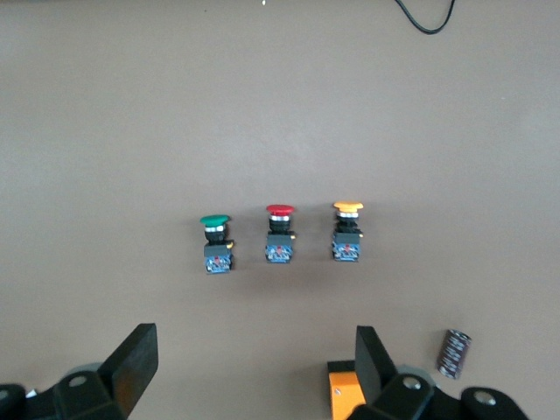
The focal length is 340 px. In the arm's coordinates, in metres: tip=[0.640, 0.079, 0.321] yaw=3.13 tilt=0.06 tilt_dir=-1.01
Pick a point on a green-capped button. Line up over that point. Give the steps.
Green-capped button: at (214, 220)
Going straight down, the gripper lands at: (279, 240)
Offset right in the image ≈ -0.086 m
Offset up in the image ≈ 0.028 m
Image right, in the arm's axes = (cos(yaw), sin(yaw)) = (cos(3.13), sin(3.13)) = (-1.000, 0.012)
Image up, in the arm's axes = (-sin(yaw), cos(yaw)) = (-0.012, -1.000)
Move = offset right · image right + offset up · image up = -0.086 · (-1.000, 0.012) + 0.028 · (-0.012, -1.000) = (0.086, -0.029) m
New position = tip + move = (0.640, 0.079) + (0.086, -0.029) = (0.726, 0.050) m
Length of the move = √(0.086² + (-0.029)²) = 0.091 m
Lined up to begin with (within 0.02 m)? 0.091 ≥ 0.02, so no
